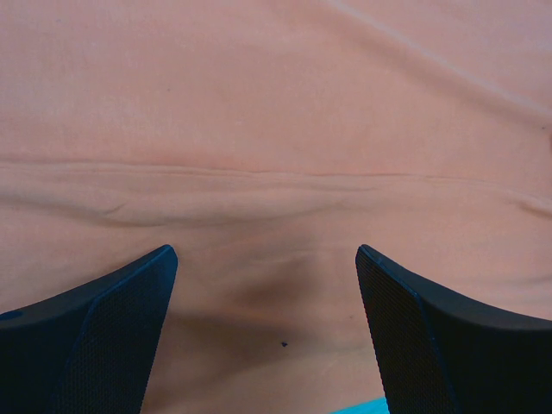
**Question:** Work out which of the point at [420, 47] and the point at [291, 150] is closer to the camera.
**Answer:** The point at [291, 150]

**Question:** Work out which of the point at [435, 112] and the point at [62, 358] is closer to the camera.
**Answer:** The point at [62, 358]

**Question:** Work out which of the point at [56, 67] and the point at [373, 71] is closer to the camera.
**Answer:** The point at [56, 67]

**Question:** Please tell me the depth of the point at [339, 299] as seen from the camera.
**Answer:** 178 mm

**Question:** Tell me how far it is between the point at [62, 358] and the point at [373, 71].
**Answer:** 203 mm

